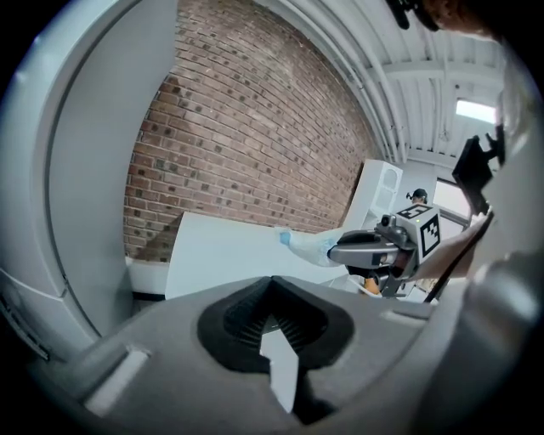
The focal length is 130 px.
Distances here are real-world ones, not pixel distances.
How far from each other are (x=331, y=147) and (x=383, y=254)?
1369 millimetres

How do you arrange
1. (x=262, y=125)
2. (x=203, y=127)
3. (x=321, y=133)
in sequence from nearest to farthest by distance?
(x=203, y=127)
(x=262, y=125)
(x=321, y=133)

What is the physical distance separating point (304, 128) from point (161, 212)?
121.2cm

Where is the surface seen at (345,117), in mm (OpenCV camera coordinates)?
(849, -1160, 1176)

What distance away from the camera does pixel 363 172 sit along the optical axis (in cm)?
158.8

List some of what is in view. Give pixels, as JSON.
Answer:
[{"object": "wad", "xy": [308, 246]}]

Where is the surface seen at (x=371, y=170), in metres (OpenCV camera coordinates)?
(1.375, -0.645, 1.501)

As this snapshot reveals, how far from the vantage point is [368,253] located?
0.15m

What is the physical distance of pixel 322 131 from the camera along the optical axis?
1055mm

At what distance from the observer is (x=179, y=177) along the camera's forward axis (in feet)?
2.03

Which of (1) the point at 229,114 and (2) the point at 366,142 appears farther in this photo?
(2) the point at 366,142

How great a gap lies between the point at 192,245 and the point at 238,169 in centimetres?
55.2

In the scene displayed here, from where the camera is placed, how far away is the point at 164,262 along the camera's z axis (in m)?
0.70

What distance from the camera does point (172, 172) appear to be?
58.5cm

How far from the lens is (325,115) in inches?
39.62

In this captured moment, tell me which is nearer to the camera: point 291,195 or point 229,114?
point 229,114

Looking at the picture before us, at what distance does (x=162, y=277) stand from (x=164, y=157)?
79.4 centimetres

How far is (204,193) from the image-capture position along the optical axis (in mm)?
723
